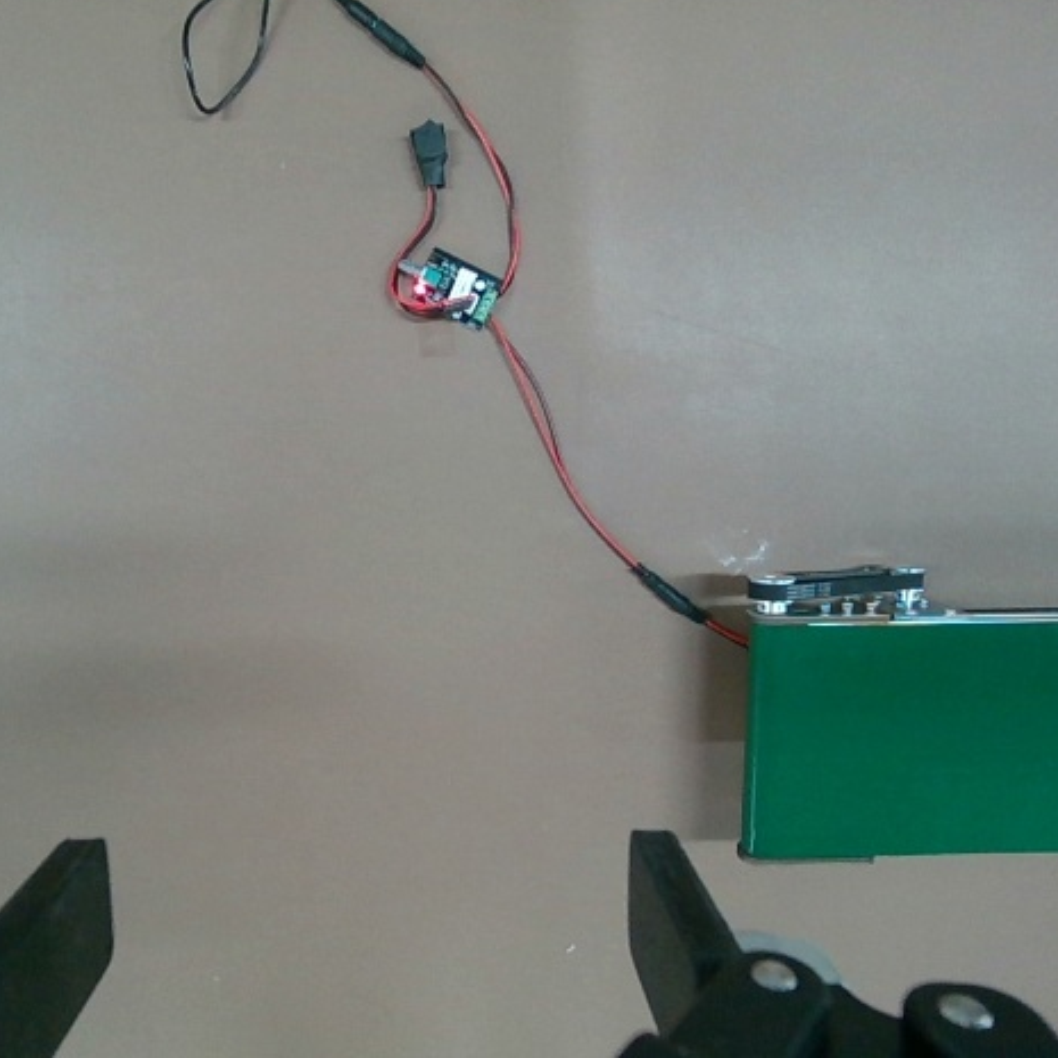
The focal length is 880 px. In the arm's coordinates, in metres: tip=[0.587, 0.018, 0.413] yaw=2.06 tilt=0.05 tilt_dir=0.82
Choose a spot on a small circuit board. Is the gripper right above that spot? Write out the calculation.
Small circuit board: at (447, 278)
Spot straight below the gripper: (405, 530)
Error right in the picture ≈ 0.030 m
Error up in the picture ≈ 0.161 m
Picture right, in the arm's axes = (cos(yaw), sin(yaw)) = (cos(2.06), sin(2.06)) = (-0.470, 0.883)
Picture up, in the arm's axes = (-sin(yaw), cos(yaw)) = (-0.883, -0.470)
Move = error right × picture right + error up × picture up = 0.030 × (-0.470, 0.883) + 0.161 × (-0.883, -0.470) = (-0.156, -0.049) m
New position = tip + move = (0.587, 0.018) + (-0.156, -0.049) = (0.431, -0.031) m
Length of the move = √((-0.156)² + (-0.049)²) = 0.164 m
Lined up (within 0.02 m)? 0.164 ≥ 0.02, so no
